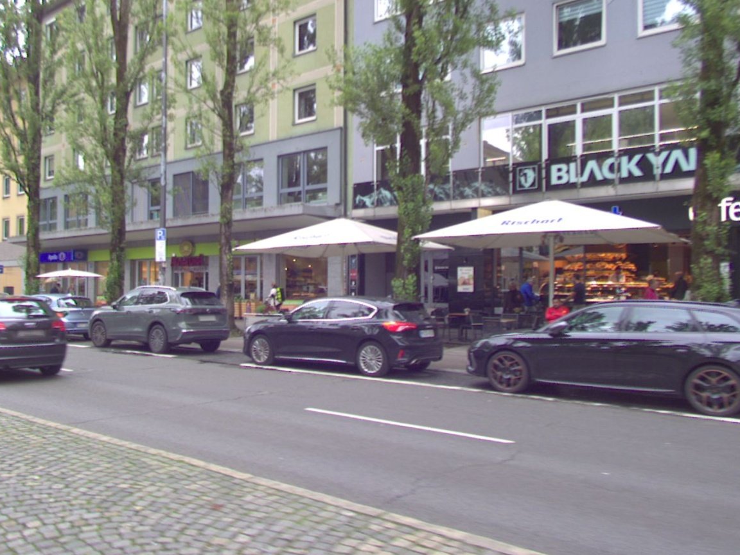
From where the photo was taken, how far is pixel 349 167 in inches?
1004

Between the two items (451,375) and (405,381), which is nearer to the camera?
(405,381)

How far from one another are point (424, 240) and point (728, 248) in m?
6.44

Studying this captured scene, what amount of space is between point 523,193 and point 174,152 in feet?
62.7

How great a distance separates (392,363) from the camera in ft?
37.7

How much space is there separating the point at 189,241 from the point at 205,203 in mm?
1975

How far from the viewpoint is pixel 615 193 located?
18716 mm

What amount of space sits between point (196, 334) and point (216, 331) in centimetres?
53

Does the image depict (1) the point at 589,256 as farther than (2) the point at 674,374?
Yes

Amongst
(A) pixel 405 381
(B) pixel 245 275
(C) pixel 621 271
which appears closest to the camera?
(A) pixel 405 381

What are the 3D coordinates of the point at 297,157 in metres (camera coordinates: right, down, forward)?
(-3.15, -4.96, 27.16)

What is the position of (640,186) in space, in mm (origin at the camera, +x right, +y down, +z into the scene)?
(7153, -2370, 18286)

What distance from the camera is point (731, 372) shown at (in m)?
8.73

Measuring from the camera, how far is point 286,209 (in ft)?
89.6

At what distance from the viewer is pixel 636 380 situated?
9.25 metres

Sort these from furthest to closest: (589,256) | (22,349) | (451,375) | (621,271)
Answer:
(589,256), (621,271), (451,375), (22,349)

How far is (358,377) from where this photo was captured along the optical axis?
38.2 ft

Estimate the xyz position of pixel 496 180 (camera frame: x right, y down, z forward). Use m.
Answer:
(3.89, -2.93, 20.70)

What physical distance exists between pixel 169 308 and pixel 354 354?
18.0ft

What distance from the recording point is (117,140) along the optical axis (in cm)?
2541

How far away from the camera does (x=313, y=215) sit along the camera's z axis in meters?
24.6

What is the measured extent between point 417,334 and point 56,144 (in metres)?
35.4

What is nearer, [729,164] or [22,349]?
[22,349]
